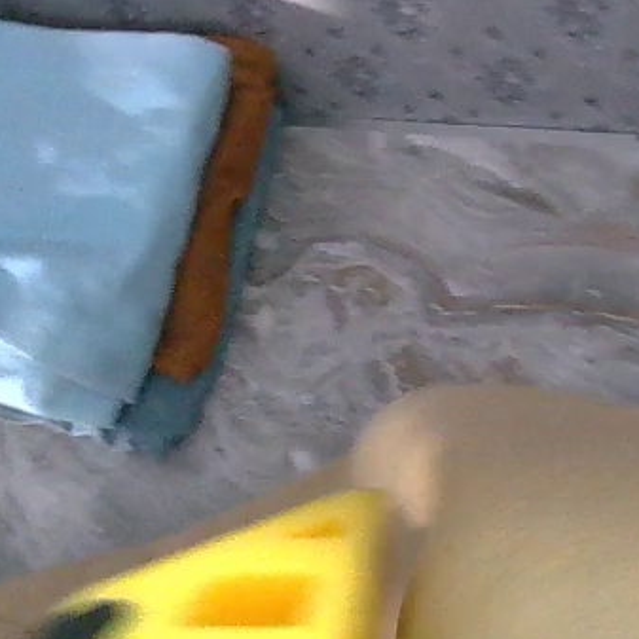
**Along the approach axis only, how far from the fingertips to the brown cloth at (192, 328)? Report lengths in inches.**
13.4 in

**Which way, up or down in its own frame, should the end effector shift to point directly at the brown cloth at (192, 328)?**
Down

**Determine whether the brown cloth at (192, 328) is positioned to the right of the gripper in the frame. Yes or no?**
No

